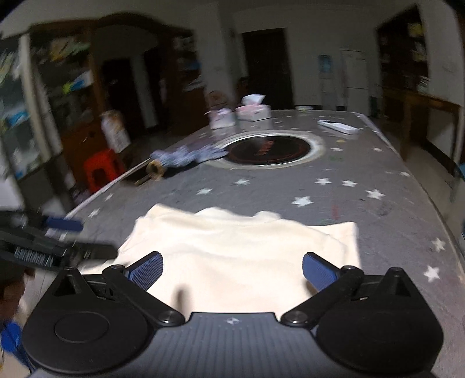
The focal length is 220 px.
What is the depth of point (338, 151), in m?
0.458
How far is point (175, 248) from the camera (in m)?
0.243
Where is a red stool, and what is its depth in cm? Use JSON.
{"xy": [104, 167], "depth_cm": 176.5}
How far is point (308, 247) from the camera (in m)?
0.201
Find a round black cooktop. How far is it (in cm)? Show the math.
Location: (273, 149)
Edge pixels: (228, 151), (311, 148)
Apparent span = sqrt((311 - 228)^2 + (151 - 148)^2) = 83 px
Physical span ≈ 21.3 cm
Depth = focal length * physical span / apparent span = 220 * 21.3 / 83 = 56.5 cm
